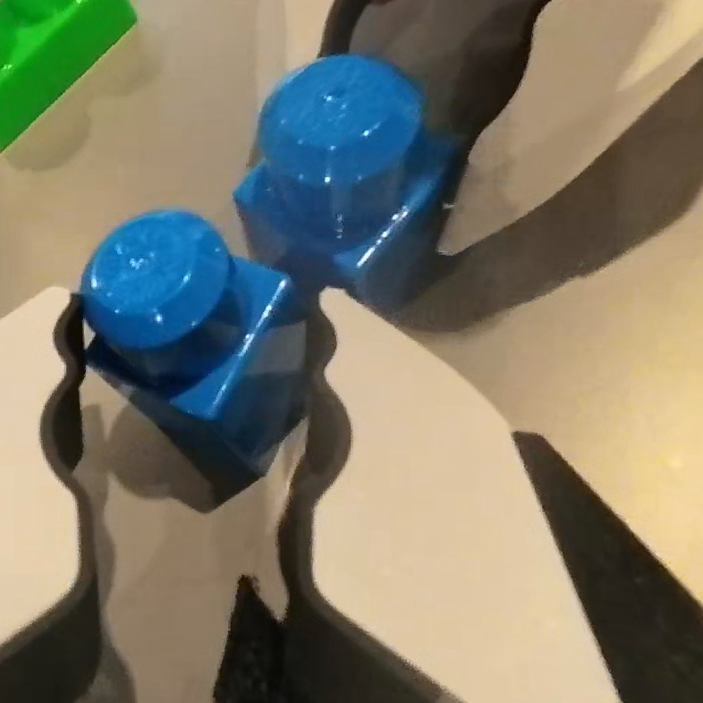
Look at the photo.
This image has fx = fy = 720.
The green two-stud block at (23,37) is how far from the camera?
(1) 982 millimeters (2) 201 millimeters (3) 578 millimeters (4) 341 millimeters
2
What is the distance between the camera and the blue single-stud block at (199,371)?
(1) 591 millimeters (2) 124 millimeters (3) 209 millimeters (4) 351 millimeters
2
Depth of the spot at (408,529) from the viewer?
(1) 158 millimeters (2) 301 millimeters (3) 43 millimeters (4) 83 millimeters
4
